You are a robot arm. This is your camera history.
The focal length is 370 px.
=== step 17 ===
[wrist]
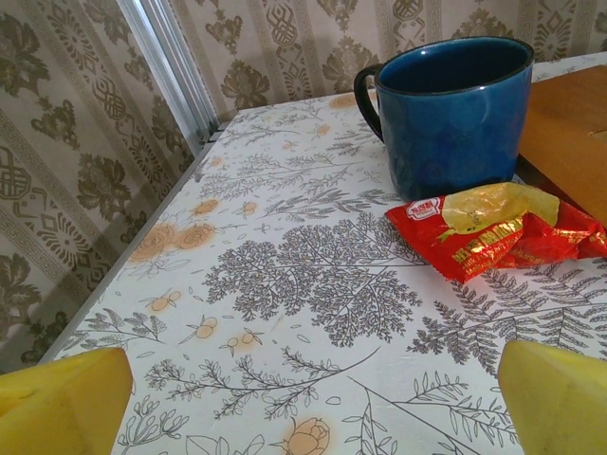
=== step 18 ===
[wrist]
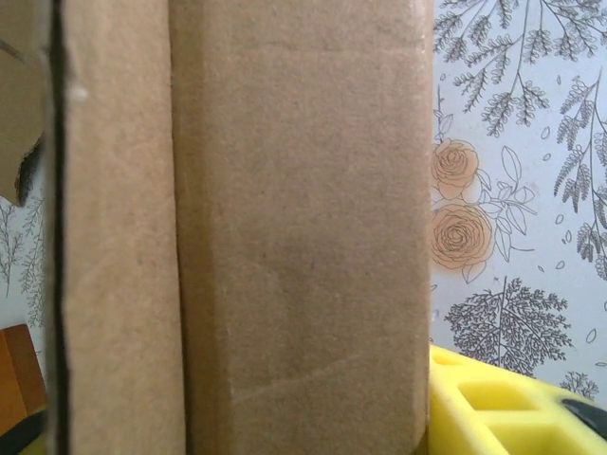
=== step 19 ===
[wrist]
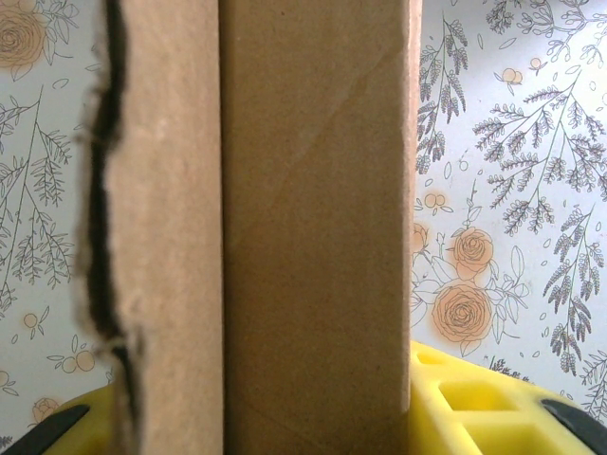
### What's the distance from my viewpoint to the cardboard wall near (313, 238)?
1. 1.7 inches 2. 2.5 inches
2

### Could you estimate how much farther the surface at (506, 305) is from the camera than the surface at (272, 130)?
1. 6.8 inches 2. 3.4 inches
1

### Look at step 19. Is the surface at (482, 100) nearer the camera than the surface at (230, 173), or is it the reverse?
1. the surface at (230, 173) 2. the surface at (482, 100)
1

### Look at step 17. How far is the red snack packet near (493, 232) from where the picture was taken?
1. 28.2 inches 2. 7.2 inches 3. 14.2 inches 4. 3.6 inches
2

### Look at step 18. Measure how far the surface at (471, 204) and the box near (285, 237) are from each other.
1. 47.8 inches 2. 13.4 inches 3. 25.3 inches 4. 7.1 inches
4

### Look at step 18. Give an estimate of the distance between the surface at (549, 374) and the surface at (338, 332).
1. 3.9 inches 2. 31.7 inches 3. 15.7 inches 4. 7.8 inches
4

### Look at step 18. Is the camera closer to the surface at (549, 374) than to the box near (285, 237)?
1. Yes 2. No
2

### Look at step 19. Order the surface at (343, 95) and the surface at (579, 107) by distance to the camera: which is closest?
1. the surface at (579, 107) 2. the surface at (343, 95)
2

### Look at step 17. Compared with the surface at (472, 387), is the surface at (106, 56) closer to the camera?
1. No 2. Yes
1

